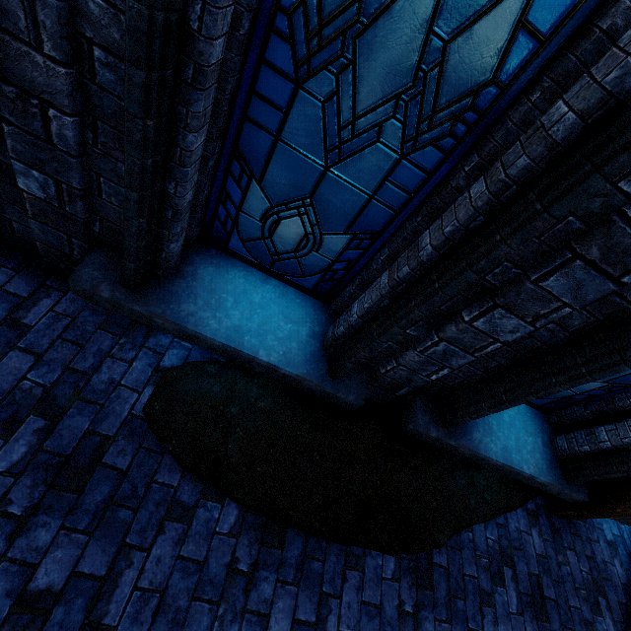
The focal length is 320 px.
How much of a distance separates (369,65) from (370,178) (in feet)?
1.94

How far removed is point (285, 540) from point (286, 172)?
2.78 meters

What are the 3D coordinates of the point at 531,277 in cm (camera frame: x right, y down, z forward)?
(126, -22, 184)

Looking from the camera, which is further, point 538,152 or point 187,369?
point 187,369

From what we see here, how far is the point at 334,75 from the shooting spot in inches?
65.8

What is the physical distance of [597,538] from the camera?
412cm

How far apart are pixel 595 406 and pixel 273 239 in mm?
3771

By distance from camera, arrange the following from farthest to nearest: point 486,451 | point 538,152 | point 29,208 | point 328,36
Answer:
1. point 486,451
2. point 29,208
3. point 328,36
4. point 538,152

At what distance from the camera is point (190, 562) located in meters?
2.17

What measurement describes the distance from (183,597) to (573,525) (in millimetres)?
4683

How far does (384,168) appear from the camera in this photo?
198 cm

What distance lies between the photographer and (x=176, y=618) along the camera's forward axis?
6.58ft

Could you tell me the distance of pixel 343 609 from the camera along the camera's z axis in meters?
2.44

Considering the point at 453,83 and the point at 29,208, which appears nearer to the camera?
the point at 453,83

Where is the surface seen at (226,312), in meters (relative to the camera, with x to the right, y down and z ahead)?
(-0.73, -0.03, 2.58)

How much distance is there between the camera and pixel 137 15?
109 centimetres

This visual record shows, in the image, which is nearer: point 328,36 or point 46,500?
point 328,36

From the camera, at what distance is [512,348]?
2422 millimetres

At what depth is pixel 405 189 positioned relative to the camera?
81.0 inches

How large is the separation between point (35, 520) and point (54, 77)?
248 centimetres

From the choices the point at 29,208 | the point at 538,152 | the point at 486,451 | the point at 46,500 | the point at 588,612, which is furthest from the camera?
the point at 588,612

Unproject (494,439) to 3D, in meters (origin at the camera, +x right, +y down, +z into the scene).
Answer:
(1.85, 1.28, 3.27)

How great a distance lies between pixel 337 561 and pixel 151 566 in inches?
55.7
